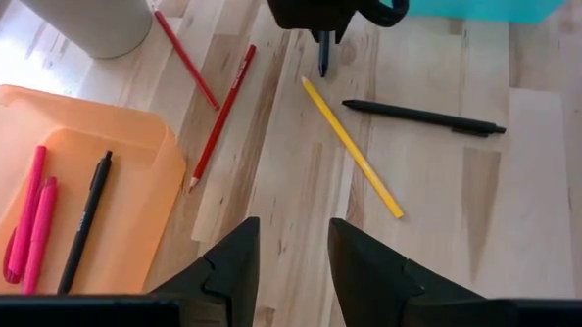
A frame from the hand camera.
What's the left-right separation from the fingertips to the black pen at 87,220? Spell it out. Answer: eighteen centimetres left
Distance from the jaw tips to the black pen at 87,220 along the approach axis? Spell it out. Answer: seventeen centimetres
